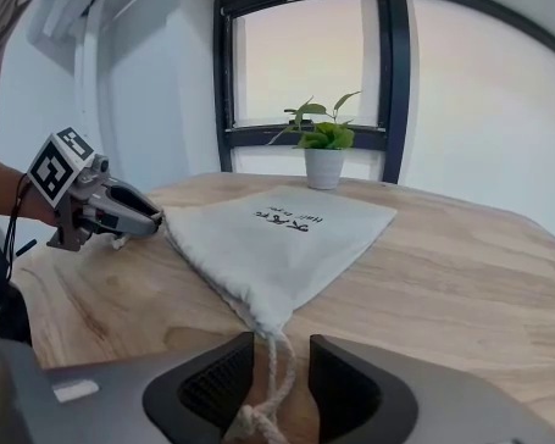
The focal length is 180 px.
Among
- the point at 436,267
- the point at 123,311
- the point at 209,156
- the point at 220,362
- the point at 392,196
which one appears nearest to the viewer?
the point at 220,362

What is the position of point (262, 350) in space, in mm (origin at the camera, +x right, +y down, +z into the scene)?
(-12, 91, 112)

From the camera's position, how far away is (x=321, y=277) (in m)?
0.160

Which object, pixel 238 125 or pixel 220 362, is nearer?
pixel 220 362

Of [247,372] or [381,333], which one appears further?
[381,333]

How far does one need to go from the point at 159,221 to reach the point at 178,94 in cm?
80.0

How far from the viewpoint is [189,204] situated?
39.6 cm

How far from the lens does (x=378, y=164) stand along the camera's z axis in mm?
833

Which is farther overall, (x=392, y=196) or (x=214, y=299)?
(x=392, y=196)

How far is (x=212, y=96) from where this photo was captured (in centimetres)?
91.5

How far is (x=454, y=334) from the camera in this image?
0.292 feet

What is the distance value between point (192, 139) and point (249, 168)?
36.8 cm

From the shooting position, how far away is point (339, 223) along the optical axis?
0.251 m

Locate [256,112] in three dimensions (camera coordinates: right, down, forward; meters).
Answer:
(-0.118, -0.606, 0.973)

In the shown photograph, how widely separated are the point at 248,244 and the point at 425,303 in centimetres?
16.9

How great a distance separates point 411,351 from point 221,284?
15.5cm

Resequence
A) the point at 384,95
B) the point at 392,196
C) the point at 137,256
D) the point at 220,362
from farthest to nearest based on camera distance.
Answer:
the point at 384,95
the point at 392,196
the point at 137,256
the point at 220,362

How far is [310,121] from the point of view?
0.889 metres

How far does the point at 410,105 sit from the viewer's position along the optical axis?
667mm

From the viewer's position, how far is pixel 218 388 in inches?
2.25

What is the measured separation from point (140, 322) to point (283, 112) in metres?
1.048

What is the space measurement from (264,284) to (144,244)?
20.6 centimetres

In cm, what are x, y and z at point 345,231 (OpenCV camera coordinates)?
(9.0, 1.1, 23.4)
